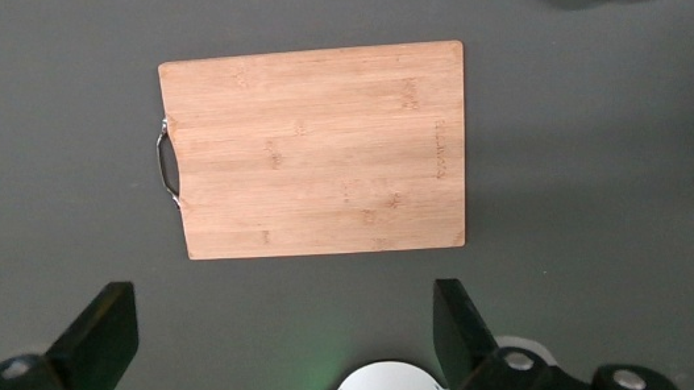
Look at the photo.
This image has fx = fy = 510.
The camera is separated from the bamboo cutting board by 575 millimetres.
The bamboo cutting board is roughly 326 millimetres across.
